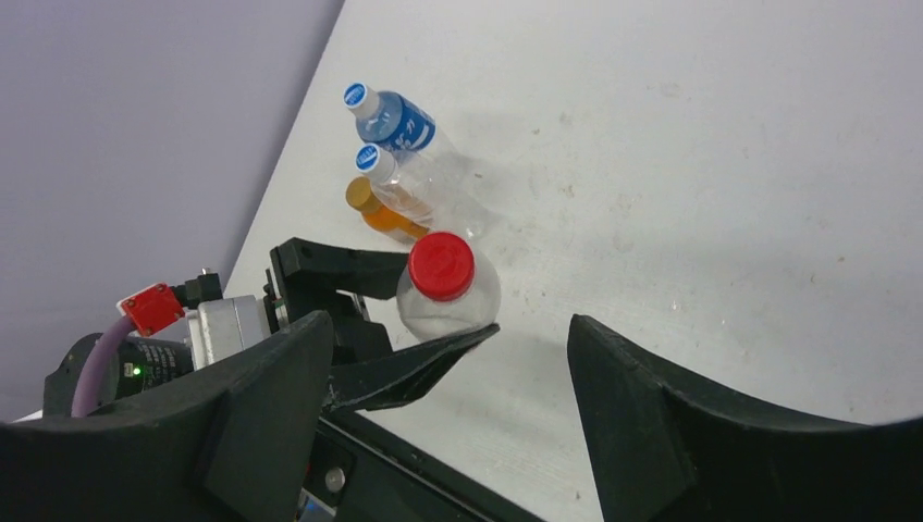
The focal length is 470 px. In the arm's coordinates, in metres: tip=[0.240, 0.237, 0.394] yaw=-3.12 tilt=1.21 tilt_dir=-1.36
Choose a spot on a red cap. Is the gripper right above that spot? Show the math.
Red cap: at (440, 263)
Spot straight below the gripper: (625, 373)
Gap right in the image ≈ -0.033 m
Gap up in the image ≈ 0.036 m
Image right, in the arm's axes = (cos(yaw), sin(yaw)) = (cos(-3.12), sin(-3.12)) = (-1.000, -0.022)
Image up, in the arm's axes = (-sin(yaw), cos(yaw)) = (0.022, -1.000)
Move = gap right × image right + gap up × image up = -0.033 × (-1.000, -0.022) + 0.036 × (0.022, -1.000) = (0.034, -0.035) m
Goal = tip + move = (0.240, 0.237) + (0.034, -0.035) = (0.274, 0.202) m
Length of the move = √(0.034² + (-0.035)²) = 0.049 m
Lined up (within 0.02 m)? 0.049 ≥ 0.02, so no
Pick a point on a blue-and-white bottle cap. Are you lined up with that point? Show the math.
Blue-and-white bottle cap: at (360, 97)
Spot straight below the gripper: (625, 373)
Gap right in the image ≈ -0.195 m
Gap up in the image ≈ 0.261 m
Image right, in the arm's axes = (cos(yaw), sin(yaw)) = (cos(-3.12), sin(-3.12)) = (-1.000, -0.022)
Image up, in the arm's axes = (-sin(yaw), cos(yaw)) = (0.022, -1.000)
Move = gap right × image right + gap up × image up = -0.195 × (-1.000, -0.022) + 0.261 × (0.022, -1.000) = (0.201, -0.257) m
Goal = tip + move = (0.240, 0.237) + (0.201, -0.257) = (0.441, -0.020) m
Length of the move = √(0.201² + (-0.257)²) = 0.326 m
Lined up (within 0.02 m)? 0.326 ≥ 0.02, so no
